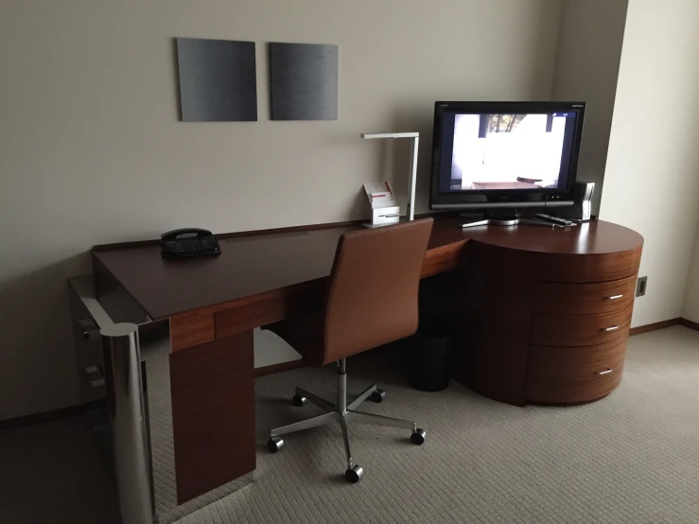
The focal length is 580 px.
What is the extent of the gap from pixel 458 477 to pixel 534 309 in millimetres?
774

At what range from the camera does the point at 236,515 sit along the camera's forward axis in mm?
1918

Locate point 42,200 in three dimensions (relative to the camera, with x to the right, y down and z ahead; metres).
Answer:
(-1.14, -0.23, 2.16)

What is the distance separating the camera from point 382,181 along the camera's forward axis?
2863 mm

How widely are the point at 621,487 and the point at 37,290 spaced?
2295mm

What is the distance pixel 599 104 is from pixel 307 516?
2.42 metres

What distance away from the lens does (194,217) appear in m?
2.45

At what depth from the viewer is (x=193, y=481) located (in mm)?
1873

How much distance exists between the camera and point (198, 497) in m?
1.93

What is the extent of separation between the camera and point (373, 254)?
1860 millimetres

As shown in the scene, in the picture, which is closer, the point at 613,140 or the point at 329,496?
the point at 329,496

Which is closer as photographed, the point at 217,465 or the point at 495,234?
the point at 217,465

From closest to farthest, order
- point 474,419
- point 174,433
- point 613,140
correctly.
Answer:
point 174,433 < point 474,419 < point 613,140

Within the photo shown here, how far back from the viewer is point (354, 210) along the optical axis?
283cm

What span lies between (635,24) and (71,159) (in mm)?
2634

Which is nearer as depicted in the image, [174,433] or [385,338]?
[174,433]

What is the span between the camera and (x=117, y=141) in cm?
223

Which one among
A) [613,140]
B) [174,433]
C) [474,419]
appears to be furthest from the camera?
[613,140]

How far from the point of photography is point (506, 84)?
3.08m

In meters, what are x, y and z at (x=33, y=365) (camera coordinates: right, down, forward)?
(-1.26, 0.41, 2.32)

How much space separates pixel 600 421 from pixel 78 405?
87.5 inches

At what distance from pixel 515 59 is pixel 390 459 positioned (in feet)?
7.01

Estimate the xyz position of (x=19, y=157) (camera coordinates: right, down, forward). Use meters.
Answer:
(-1.19, -0.38, 2.09)
